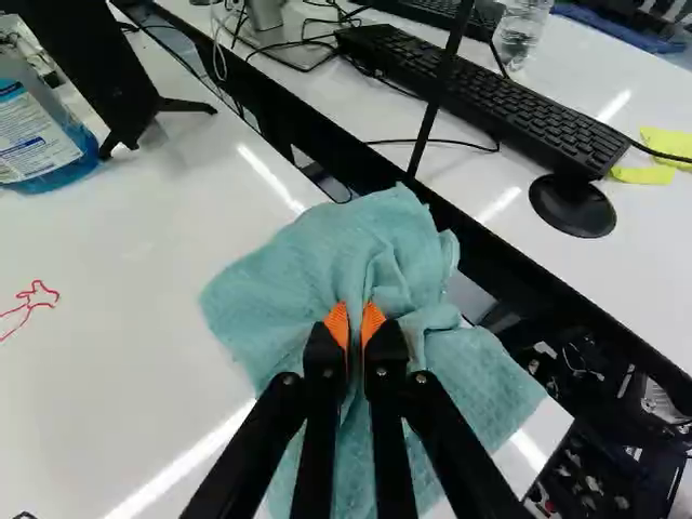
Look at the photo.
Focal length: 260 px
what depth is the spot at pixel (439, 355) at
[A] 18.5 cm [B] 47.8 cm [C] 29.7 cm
A
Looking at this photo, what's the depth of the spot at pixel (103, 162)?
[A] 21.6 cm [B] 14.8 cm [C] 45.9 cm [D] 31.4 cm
D
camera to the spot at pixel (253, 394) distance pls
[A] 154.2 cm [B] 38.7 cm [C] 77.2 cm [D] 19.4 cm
D
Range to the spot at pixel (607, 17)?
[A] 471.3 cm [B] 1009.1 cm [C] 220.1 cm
C
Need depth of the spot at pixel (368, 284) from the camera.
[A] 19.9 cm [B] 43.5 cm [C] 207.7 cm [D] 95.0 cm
A
